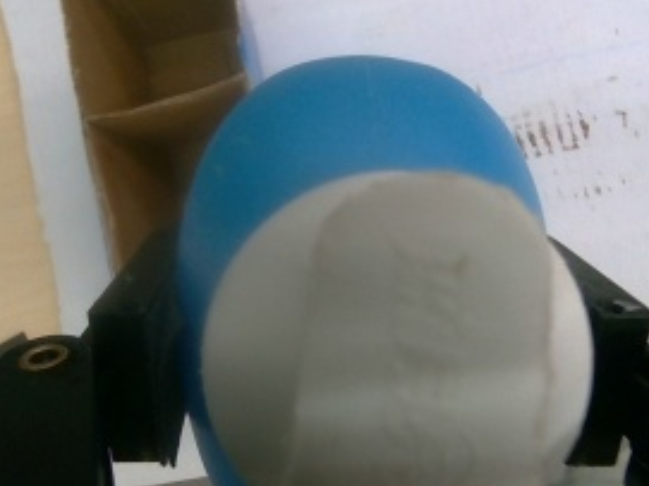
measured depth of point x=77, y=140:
45.8 cm
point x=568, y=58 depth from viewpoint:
45.2 cm
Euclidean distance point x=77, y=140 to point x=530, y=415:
48.0 cm
